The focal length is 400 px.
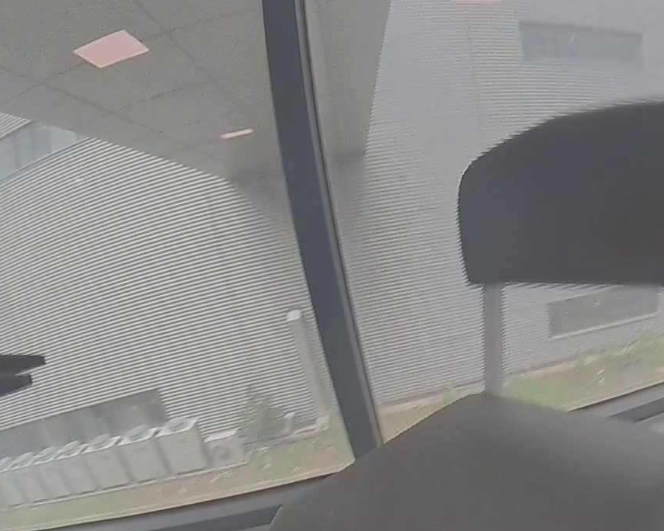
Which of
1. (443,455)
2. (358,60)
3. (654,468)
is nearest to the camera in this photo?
(654,468)

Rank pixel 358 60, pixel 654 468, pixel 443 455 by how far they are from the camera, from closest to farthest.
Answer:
pixel 654 468 → pixel 443 455 → pixel 358 60

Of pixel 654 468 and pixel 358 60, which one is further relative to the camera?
pixel 358 60

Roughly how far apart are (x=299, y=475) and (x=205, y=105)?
961mm

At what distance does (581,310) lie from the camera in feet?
3.125

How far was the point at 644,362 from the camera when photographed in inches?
37.39

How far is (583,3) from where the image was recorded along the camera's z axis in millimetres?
880

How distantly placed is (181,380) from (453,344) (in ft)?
2.326

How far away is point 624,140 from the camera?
340mm

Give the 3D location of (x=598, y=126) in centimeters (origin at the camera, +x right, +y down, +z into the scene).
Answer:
(26.7, -16.3, 36.5)

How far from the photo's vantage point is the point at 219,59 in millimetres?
960

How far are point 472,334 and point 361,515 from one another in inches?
28.46

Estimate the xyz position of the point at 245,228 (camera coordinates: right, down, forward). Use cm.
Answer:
(-20.5, -8.7, 99.7)

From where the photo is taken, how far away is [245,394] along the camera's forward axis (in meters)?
1.036

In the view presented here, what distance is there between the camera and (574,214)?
395 millimetres

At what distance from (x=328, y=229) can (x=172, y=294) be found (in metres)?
0.455

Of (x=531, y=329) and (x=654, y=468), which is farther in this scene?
(x=531, y=329)

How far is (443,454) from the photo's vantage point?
40.7 centimetres

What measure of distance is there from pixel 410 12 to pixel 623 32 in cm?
58.9

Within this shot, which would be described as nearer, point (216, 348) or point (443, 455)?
point (443, 455)

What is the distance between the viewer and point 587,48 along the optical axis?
890 millimetres

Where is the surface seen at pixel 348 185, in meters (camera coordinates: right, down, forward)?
(0.032, -0.181, 0.953)

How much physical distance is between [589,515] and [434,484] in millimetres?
160
